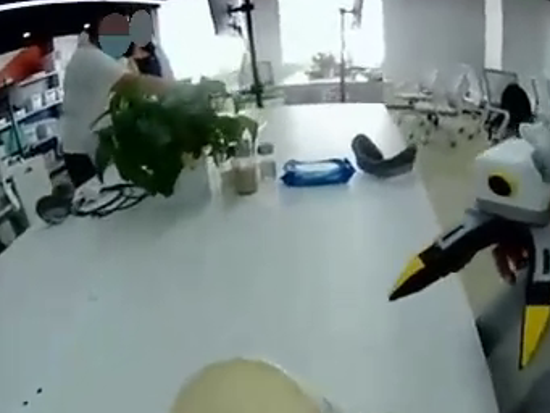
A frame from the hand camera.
In camera coordinates, the point at (x=384, y=197) has a depth of 735 millimeters.
Judging by eye, the point at (x=266, y=228) is 671 millimeters from the camera.
Between the point at (x=336, y=121) and the point at (x=308, y=110), the nearer to the camera turns out to be the point at (x=336, y=121).
The camera depth at the point at (x=223, y=236) is 667 millimeters.
From the viewpoint of this photo, the point at (x=429, y=123) is 4261 millimeters away.
